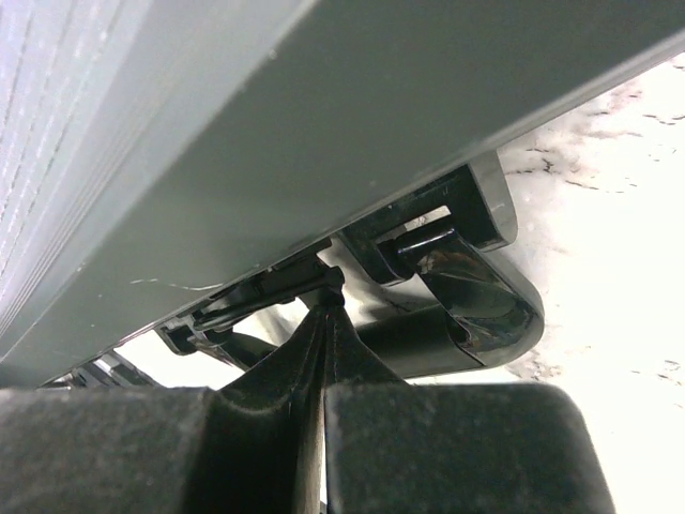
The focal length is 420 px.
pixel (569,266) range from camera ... 0.116 meters
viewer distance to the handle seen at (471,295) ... 0.102 meters
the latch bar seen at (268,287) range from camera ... 0.118 meters
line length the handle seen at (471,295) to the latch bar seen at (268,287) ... 0.055 meters
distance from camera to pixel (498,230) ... 0.083 meters
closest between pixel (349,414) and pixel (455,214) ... pixel (349,414)
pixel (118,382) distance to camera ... 0.372 meters
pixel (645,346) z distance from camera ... 0.112 meters
